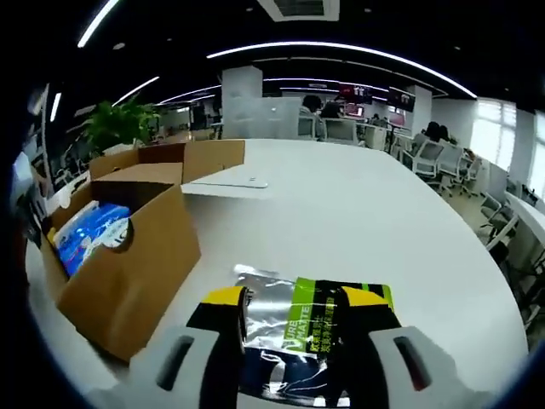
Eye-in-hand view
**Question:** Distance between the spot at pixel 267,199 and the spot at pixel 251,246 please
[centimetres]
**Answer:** About 7.9 centimetres apart.

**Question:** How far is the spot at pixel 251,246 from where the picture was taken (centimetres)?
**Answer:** 16.0 centimetres from the camera.

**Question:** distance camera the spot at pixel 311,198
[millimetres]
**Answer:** About 222 millimetres from the camera.

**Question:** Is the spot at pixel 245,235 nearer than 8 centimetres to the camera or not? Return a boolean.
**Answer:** False

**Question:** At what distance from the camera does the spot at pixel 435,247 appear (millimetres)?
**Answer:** Around 139 millimetres.

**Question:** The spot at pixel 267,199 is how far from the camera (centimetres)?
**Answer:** Looks like 22.4 centimetres.

